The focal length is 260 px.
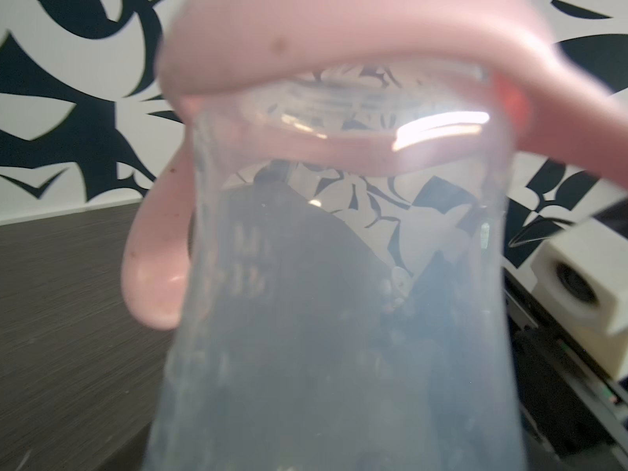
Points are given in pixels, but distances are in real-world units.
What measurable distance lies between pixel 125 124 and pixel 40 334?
357mm

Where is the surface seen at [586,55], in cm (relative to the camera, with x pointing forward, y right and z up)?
(48.1, 53.8, 33.1)

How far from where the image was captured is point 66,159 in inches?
18.43

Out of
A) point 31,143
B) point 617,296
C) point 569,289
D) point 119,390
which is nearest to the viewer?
point 617,296

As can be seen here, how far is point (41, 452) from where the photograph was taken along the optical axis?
265 mm

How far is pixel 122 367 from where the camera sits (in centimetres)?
33.8

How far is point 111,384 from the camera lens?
321 millimetres

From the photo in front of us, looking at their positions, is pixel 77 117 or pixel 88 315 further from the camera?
pixel 77 117

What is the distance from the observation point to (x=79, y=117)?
45.2cm

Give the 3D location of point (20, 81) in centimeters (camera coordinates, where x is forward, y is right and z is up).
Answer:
(38.0, -41.0, 20.2)

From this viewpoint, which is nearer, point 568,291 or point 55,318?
point 568,291

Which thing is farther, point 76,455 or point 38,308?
point 38,308

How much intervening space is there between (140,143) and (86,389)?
0.424 metres

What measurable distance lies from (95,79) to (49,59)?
0.185 feet

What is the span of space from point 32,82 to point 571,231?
0.618 m

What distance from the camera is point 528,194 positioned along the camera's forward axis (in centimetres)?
57.6

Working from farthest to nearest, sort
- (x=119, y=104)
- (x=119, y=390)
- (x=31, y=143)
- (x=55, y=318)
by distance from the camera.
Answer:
(x=119, y=104)
(x=31, y=143)
(x=55, y=318)
(x=119, y=390)

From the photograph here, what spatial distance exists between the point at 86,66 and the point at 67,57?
2.4cm

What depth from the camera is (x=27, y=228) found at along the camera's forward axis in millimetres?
436

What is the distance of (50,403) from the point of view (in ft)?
0.956

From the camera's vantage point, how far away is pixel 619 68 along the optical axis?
0.475 m

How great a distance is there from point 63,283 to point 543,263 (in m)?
0.535

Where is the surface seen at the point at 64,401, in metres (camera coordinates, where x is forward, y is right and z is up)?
(0.296, -0.263, -0.163)
